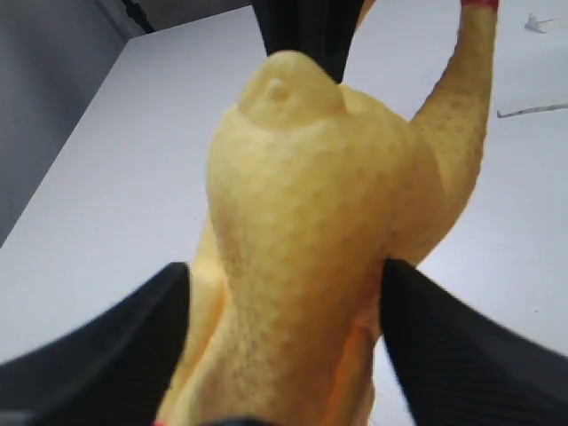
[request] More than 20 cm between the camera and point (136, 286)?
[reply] Yes
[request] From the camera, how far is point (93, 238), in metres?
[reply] 0.519
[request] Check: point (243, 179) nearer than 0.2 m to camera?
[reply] Yes
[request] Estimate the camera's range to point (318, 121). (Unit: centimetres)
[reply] 9.2
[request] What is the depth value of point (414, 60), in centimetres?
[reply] 50.4
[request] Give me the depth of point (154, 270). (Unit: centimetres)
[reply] 45.1
